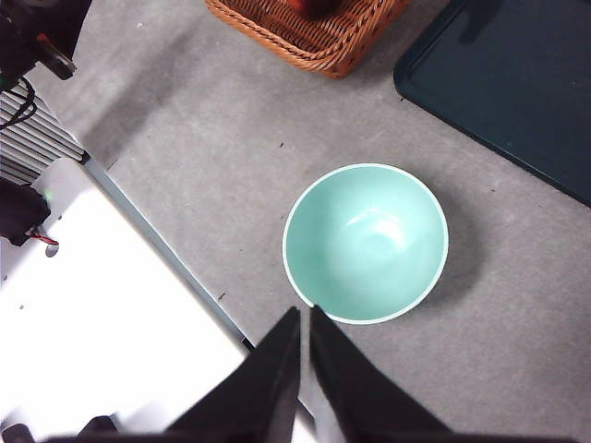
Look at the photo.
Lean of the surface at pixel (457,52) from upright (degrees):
89°
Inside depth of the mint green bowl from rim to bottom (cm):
6cm
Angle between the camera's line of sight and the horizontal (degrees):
62°
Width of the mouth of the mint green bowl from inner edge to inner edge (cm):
11cm
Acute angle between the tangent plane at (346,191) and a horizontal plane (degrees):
74°
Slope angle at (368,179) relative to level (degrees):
74°
